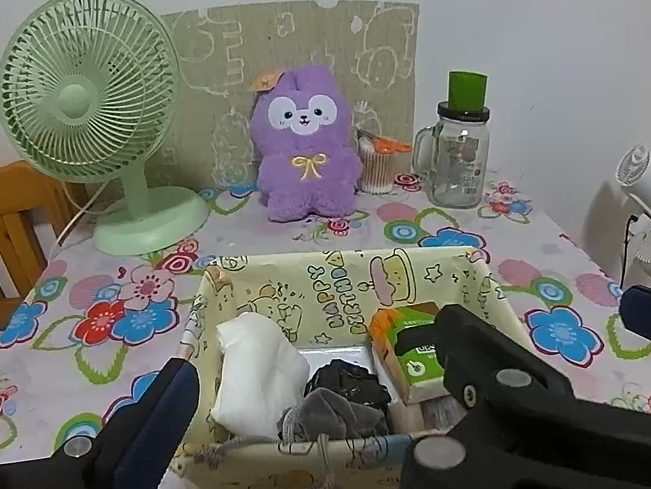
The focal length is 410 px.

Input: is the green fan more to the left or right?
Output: left
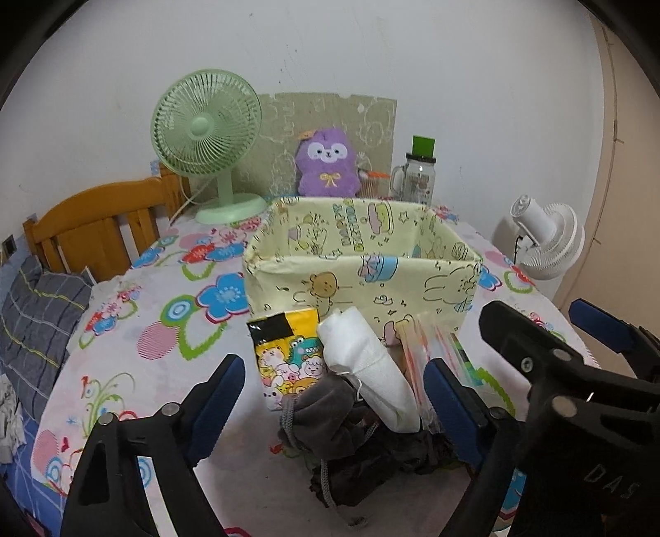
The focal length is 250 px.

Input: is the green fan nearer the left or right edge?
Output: left
